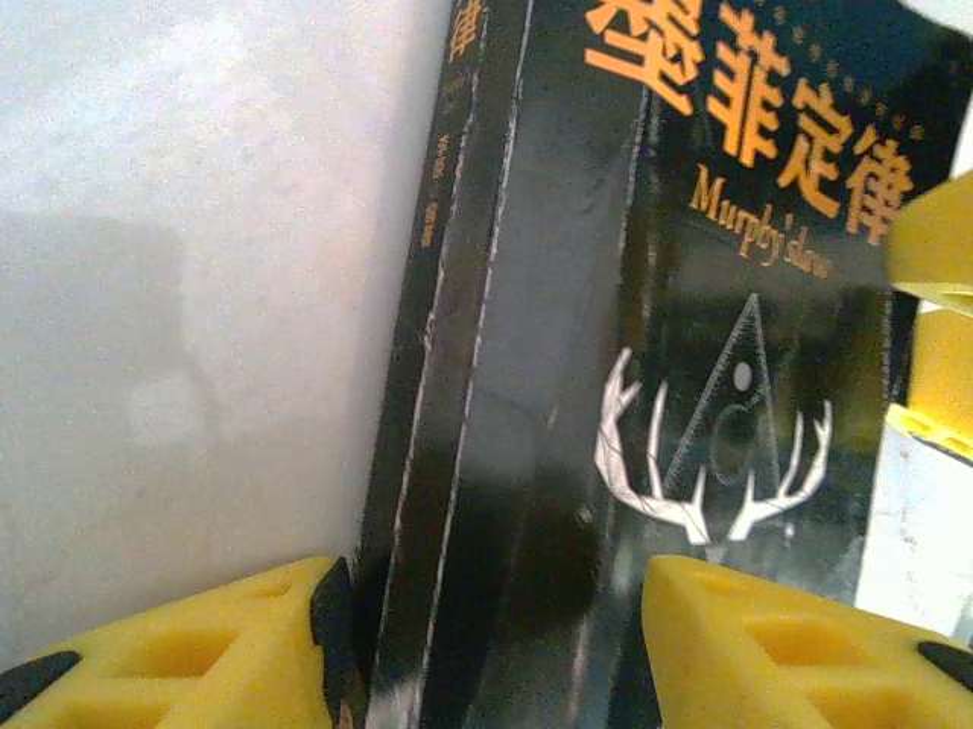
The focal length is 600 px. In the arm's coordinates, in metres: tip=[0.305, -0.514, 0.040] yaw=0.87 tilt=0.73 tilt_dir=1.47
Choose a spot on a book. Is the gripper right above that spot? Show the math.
Book: pixel (608, 304)
Where the gripper would land: (497, 585)
Gap right in the image ≈ 0.019 m
Gap up in the image ≈ 0.043 m
Image right, in the arm's axes = (cos(yaw), sin(yaw)) = (cos(0.87), sin(0.87)) = (0.645, 0.764)
Image up, in the arm's axes = (-sin(yaw), cos(yaw)) = (-0.764, 0.645)
Move = gap right × image right + gap up × image up = 0.019 × (0.645, 0.764) + 0.043 × (-0.764, 0.645) = (-0.021, 0.042) m
Target = tip + move = (0.305, -0.514) + (-0.021, 0.042) = (0.284, -0.472) m
Distance to move = √((-0.021)² + 0.042²) = 0.047 m
Lined up (within 0.02 m)? 0.047 ≥ 0.02, so no
